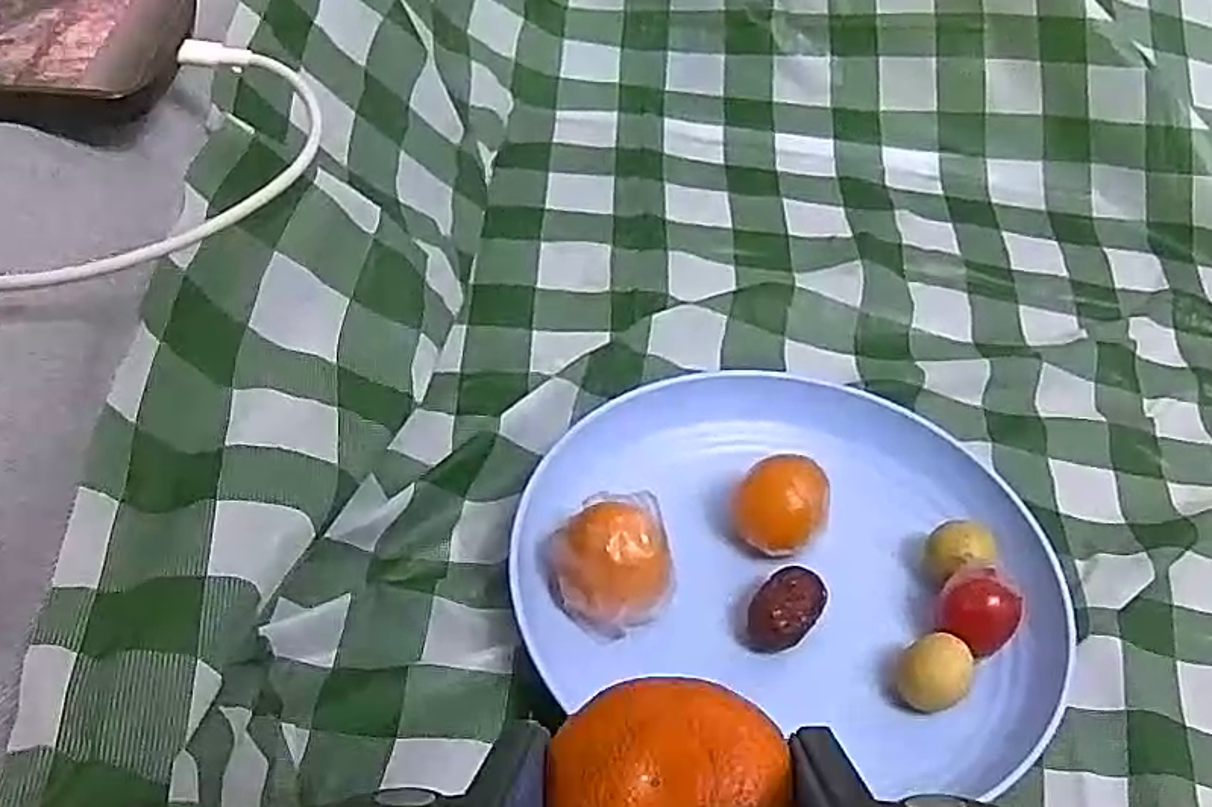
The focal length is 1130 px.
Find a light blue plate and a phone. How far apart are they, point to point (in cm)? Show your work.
Light blue plate: pixel (678, 440), depth ~ 42.7 cm
Phone: pixel (72, 56), depth ~ 28.1 cm
Offset across the image ~ 20.9 cm
Depth offset = 42.7 - 28.1 = 14.6 cm
Straight-line distance = sqrt(offset across the image**2 + depth offset**2) = sqrt(20.9**2 + 14.6**2) = 25.5 cm
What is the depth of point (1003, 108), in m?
0.593
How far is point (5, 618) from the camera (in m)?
0.211
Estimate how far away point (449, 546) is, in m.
0.383
